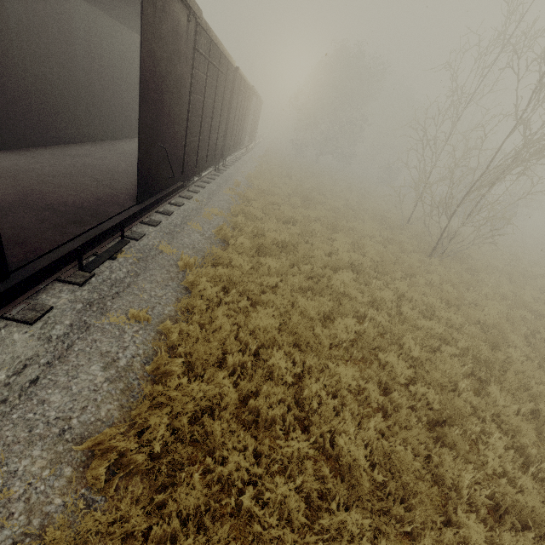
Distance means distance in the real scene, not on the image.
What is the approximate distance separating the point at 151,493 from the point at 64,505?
0.84 metres

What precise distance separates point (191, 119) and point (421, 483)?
337 inches

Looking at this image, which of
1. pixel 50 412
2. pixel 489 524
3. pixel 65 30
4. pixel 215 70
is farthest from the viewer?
pixel 215 70

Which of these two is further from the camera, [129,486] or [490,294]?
[490,294]

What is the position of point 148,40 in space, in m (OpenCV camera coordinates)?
(-1.88, -3.51, 4.12)

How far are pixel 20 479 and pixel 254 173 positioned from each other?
18583 mm

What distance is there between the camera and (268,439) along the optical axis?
144 inches

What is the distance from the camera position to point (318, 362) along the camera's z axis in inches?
199

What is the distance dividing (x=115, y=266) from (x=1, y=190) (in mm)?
1983

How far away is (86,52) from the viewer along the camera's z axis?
7.44 meters

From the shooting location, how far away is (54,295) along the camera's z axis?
4336 millimetres

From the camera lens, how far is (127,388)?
3588 mm

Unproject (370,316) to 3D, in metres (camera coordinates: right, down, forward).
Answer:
(2.60, 1.16, 7.21)

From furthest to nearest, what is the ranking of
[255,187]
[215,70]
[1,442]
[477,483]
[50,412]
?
1. [255,187]
2. [215,70]
3. [477,483]
4. [50,412]
5. [1,442]

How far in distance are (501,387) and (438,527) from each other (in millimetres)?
3757

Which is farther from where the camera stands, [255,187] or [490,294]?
[255,187]

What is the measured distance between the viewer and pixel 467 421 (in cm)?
453

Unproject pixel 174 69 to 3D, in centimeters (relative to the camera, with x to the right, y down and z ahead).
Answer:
(-189, -391, 524)

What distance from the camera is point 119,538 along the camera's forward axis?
8.31 ft

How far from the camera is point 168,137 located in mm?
5750

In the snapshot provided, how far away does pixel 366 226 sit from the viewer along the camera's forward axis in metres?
14.1

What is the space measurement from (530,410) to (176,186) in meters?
9.20
